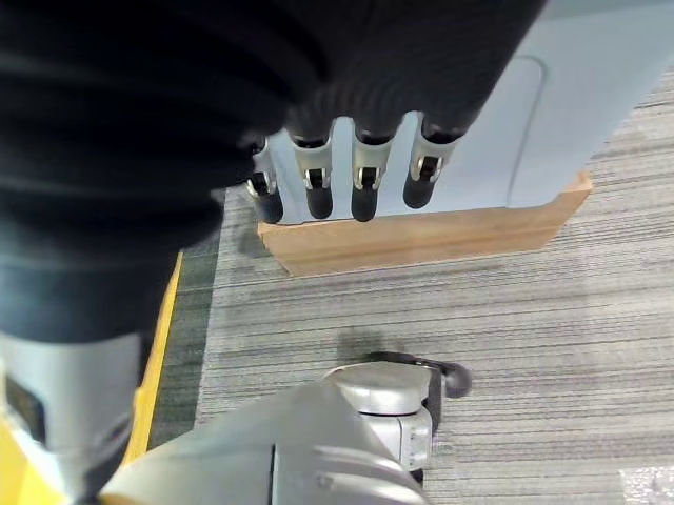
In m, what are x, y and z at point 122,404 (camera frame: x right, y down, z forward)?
(-0.046, 0.032, 0.077)

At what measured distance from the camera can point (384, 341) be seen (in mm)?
615

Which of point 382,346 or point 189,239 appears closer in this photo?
point 189,239

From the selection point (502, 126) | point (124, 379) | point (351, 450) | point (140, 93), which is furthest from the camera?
point (502, 126)

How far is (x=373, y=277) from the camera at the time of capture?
660 millimetres

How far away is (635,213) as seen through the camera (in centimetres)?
62.7

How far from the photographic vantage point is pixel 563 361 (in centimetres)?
56.4

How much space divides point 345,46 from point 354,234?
1.573 feet

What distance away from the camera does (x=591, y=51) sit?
8.42 inches

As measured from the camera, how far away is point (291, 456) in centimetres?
18.4

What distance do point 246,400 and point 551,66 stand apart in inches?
24.46

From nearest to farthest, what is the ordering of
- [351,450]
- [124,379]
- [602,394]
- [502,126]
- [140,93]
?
[140,93], [124,379], [351,450], [502,126], [602,394]

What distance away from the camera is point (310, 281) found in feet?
2.216

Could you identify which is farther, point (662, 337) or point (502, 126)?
point (662, 337)

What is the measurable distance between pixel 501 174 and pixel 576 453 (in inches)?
18.28

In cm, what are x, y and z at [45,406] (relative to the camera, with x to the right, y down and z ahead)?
(-5.6, 2.8, 6.7)

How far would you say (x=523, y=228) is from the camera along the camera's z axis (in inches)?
21.74

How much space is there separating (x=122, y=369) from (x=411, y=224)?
484 millimetres

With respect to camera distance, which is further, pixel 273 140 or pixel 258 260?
pixel 258 260

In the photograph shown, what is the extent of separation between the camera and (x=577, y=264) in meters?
0.620

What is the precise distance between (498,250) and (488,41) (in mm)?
653

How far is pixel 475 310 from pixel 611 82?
437 mm

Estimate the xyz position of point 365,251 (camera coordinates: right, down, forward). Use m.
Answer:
(0.081, -0.029, 0.597)
